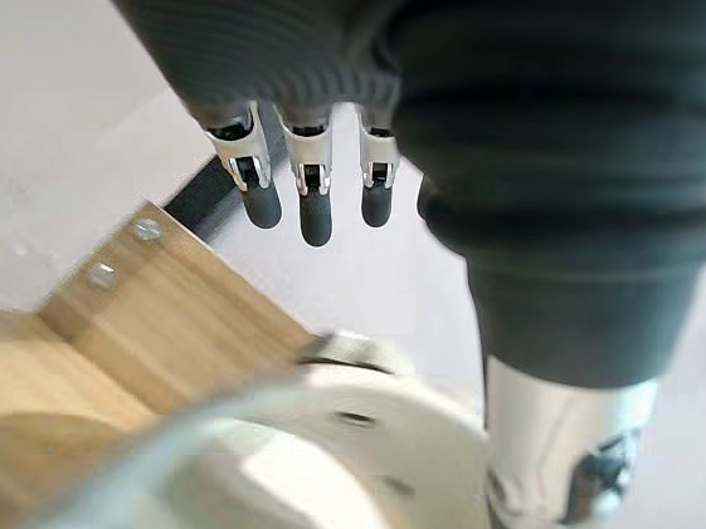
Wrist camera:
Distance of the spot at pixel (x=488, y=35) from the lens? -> Approx. 4.4 centimeters.
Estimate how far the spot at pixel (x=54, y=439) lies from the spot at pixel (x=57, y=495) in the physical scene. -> Approx. 2.1 centimeters.
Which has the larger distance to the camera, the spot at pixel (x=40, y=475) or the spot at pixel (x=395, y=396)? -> The spot at pixel (x=395, y=396).
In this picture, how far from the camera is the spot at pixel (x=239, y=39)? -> Approx. 5.8 centimeters.
